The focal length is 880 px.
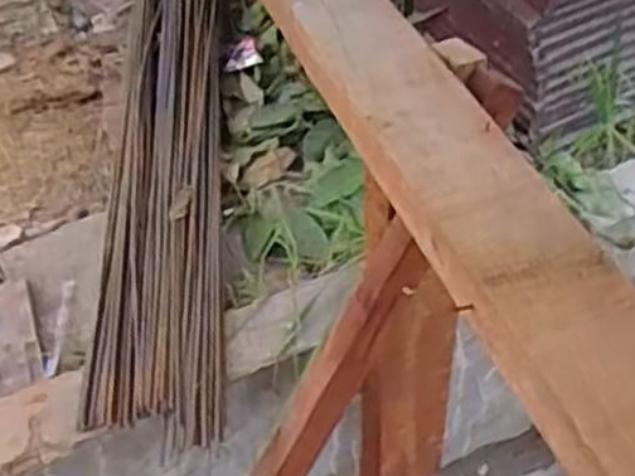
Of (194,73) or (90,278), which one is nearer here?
(90,278)

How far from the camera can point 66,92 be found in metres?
1.731

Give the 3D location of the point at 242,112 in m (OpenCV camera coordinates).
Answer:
(-0.139, -0.233, 1.629)

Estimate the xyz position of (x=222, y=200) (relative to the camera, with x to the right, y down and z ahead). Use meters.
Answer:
(-0.156, -0.061, 1.452)

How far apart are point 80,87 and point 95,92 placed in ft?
0.154

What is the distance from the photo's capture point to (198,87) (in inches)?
67.66

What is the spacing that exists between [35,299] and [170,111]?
45.5 cm

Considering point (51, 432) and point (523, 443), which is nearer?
point (51, 432)

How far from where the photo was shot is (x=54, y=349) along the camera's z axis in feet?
4.201

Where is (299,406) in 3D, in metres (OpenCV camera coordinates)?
(-0.022, 0.209, 1.095)

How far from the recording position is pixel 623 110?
4.890 ft

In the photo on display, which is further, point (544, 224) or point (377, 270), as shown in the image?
point (377, 270)

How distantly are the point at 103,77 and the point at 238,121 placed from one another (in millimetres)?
308

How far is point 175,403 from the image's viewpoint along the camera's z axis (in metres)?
1.124

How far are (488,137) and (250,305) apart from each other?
0.524 meters

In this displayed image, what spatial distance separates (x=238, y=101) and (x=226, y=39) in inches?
11.33

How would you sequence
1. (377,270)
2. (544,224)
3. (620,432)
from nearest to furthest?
(620,432) < (544,224) < (377,270)

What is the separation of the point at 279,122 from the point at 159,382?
0.595 m

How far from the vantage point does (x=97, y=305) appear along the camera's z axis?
133.2cm

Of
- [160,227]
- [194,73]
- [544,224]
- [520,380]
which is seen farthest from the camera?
[194,73]

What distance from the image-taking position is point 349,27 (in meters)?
1.002

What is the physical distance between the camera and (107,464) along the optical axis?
1.171 meters

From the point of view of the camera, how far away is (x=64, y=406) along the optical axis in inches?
44.61
